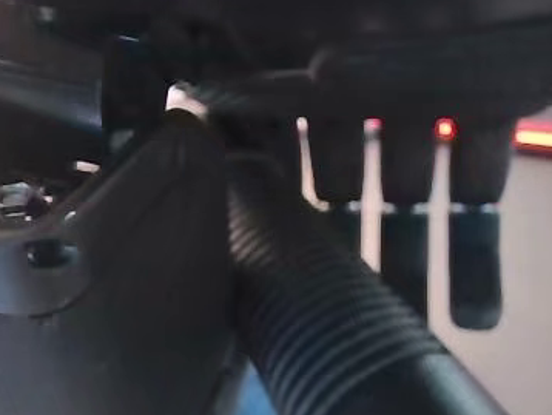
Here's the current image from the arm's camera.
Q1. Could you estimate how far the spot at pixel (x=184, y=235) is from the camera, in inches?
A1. About 3 inches.

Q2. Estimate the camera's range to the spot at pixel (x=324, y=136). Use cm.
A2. About 11 centimeters.

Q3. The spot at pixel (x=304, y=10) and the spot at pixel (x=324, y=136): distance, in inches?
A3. About 2 inches.

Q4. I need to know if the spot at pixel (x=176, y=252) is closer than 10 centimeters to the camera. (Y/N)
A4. Y.

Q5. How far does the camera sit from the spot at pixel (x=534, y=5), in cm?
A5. About 5 centimeters.

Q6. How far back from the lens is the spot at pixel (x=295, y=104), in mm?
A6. About 75 millimeters.

